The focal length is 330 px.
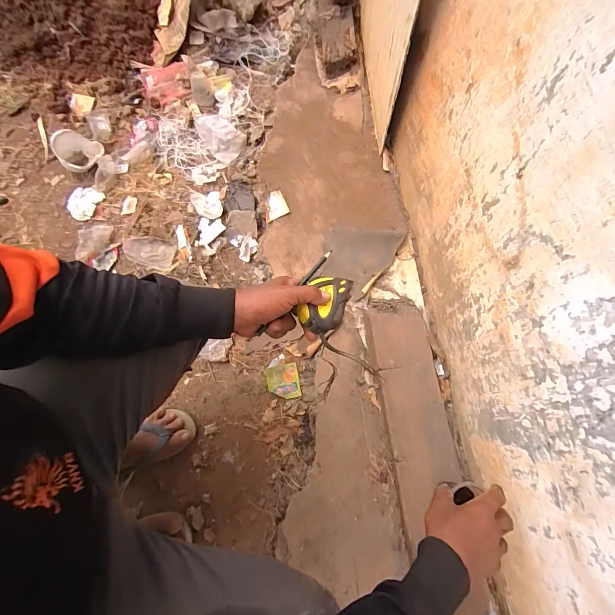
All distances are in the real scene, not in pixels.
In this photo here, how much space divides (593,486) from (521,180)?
1.190ft

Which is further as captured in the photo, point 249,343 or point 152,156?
point 152,156

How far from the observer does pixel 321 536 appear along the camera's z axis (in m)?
0.642

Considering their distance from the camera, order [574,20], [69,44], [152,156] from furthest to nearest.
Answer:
[69,44] → [152,156] → [574,20]

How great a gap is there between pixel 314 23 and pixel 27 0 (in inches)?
44.27

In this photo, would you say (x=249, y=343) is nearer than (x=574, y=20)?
No

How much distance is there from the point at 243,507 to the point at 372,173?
880 mm

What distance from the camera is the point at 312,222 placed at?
2.922ft

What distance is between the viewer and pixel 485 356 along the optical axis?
0.547 m

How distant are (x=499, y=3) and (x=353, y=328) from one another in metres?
0.580

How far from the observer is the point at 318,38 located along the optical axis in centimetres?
111.7

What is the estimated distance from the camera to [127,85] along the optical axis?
1216 millimetres

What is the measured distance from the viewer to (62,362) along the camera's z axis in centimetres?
40.3

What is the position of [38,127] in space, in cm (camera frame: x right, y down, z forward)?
(-95.1, -63.6, 116.4)

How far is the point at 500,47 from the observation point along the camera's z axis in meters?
0.440

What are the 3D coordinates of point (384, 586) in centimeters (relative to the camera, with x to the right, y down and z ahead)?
(8.5, 30.8, 36.4)

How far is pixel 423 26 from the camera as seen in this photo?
0.666 m

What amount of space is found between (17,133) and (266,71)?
2.968 ft

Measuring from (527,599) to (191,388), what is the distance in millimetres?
730

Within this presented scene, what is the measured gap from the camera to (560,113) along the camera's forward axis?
0.354 m

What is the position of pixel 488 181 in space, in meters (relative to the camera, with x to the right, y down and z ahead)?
(0.270, -0.188, 0.493)

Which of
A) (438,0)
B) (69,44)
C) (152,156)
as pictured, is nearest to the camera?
(438,0)

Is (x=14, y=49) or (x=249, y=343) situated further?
(x=14, y=49)
